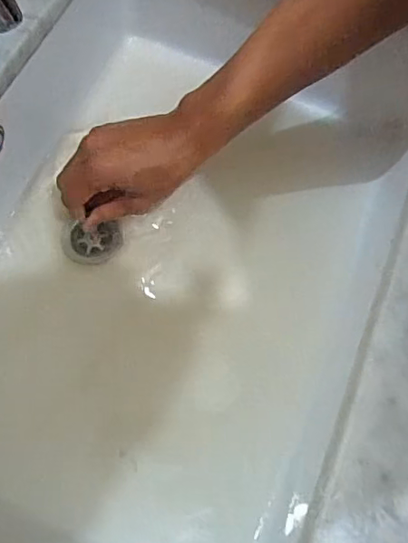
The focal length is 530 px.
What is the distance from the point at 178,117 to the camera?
43.4 cm

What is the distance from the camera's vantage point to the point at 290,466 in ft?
1.37

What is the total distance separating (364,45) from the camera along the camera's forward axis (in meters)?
0.39

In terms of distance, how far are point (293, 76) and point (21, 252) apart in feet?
0.88

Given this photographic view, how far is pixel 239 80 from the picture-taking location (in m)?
0.40

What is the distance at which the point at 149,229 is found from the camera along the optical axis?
0.48m

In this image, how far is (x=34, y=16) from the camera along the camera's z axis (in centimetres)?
35.9

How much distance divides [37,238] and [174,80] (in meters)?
0.22

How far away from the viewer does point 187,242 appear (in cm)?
47.6

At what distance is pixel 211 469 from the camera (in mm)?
415

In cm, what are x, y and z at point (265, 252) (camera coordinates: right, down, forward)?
(5.2, -1.9, 47.9)

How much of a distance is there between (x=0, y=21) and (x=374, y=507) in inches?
12.27

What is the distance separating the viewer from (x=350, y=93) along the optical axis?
52.1cm

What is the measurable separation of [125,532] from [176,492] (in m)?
0.05

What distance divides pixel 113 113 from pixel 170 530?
397 millimetres

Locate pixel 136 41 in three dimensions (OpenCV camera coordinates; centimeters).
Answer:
(-7.1, -23.9, 52.2)

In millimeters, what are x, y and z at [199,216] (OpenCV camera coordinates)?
(-6, -52, 482)
